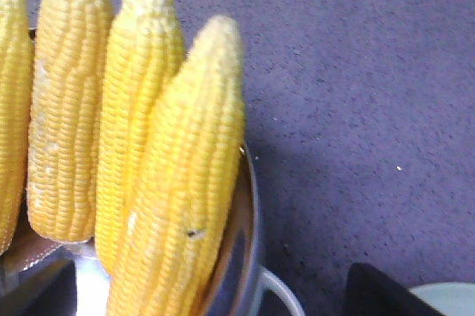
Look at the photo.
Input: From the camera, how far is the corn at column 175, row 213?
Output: 0.199 metres
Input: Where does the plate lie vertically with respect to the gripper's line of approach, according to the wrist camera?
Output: 0.105 metres down
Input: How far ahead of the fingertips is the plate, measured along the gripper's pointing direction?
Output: 0.140 metres
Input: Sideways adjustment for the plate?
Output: 0.170 metres to the right
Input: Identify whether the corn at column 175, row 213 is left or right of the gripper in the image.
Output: Left
